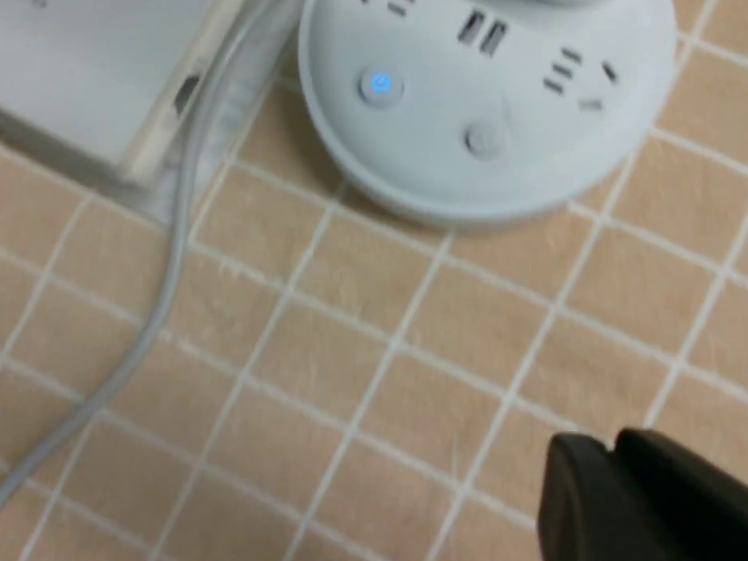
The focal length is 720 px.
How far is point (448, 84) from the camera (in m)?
0.264
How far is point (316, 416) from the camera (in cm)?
28.6
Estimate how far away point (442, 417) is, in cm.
27.9
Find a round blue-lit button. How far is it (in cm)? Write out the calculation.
Pixel: (379, 82)
Opposite edges: (360, 88), (403, 88)
Span in pixels = 403 - 360 = 43 px
Real span: about 1.6 cm
Distance from the camera = focal length * real span / span in pixels = 720 * 1.6 / 43 = 26.8 cm
